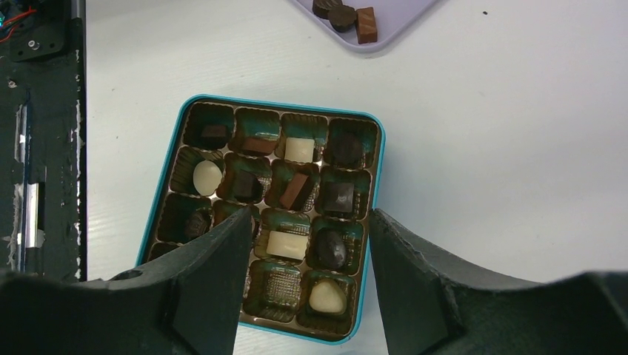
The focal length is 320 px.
Q: Could you check which is nearer to the camera, pixel 141,109 or pixel 29,305?
A: Pixel 29,305 is closer.
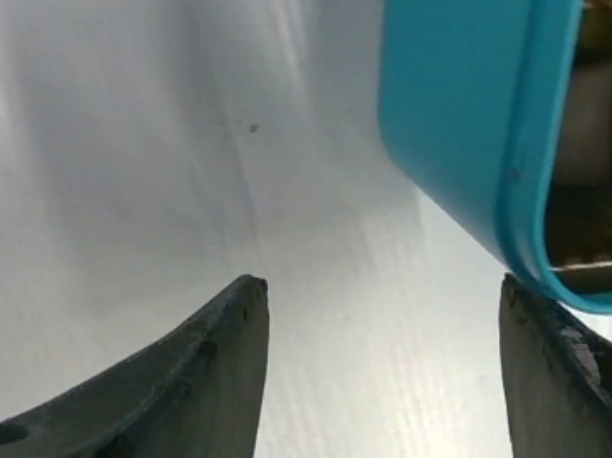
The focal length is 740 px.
Q: Could you check which is nearer to the camera, pixel 384,155 or pixel 449,135?
A: Pixel 449,135 is closer.
